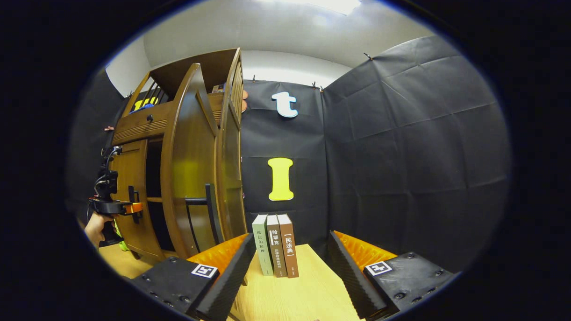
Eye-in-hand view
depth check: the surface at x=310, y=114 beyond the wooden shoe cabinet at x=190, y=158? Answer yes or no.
Yes.
